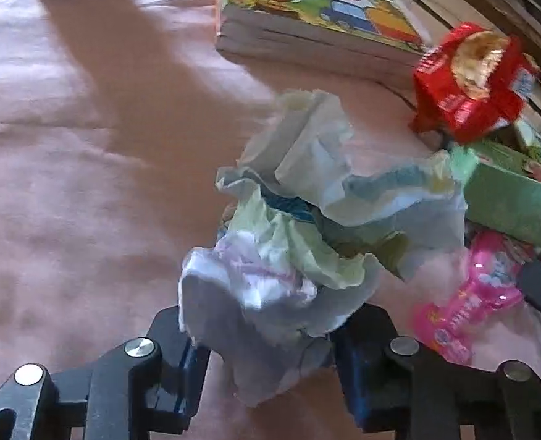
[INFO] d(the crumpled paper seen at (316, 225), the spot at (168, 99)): 10.9 cm
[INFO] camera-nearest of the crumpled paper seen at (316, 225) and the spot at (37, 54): The crumpled paper seen at (316, 225)
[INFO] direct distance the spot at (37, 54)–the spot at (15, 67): 1.5 cm
